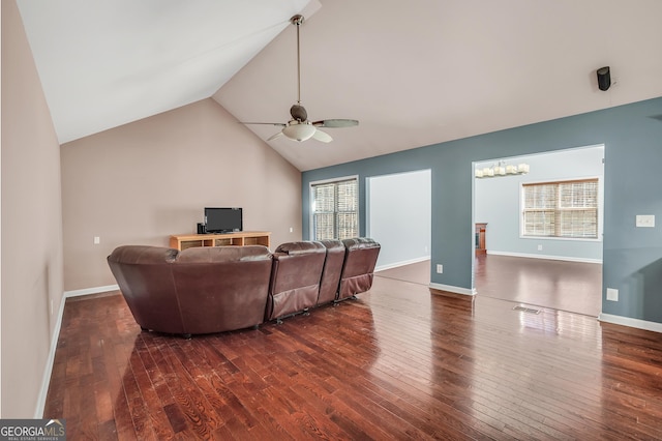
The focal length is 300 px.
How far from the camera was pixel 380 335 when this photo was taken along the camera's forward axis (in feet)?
10.1

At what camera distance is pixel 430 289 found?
16.3 feet

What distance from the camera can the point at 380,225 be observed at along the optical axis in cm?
658

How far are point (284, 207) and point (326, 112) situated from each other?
2932 millimetres

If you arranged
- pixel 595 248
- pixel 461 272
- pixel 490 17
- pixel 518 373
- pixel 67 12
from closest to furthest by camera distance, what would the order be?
pixel 67 12 < pixel 518 373 < pixel 490 17 < pixel 461 272 < pixel 595 248

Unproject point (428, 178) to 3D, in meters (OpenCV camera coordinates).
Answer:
(2.60, -1.11, 7.96)

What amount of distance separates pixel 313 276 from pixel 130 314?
2423 mm

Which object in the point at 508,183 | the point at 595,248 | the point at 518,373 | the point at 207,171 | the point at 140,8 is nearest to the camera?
the point at 140,8

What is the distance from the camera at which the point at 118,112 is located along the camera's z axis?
399cm

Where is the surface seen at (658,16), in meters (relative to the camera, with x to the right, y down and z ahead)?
(2.70, -1.68, 2.47)

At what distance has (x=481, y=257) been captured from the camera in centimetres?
825

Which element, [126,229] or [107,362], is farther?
[126,229]

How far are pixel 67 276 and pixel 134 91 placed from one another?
3.18m

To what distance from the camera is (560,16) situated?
2.66m

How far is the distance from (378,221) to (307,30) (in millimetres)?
3938

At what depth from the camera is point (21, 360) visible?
4.99 feet

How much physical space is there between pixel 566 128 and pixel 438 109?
1.56m

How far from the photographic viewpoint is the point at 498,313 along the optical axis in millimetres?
3750

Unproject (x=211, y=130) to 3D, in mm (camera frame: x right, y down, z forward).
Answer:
(-2420, -1812, 6066)

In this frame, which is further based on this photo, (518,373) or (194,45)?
(194,45)

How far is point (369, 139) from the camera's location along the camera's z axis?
18.1ft

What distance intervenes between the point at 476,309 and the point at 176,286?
11.7ft

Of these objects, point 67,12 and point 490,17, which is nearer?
point 67,12
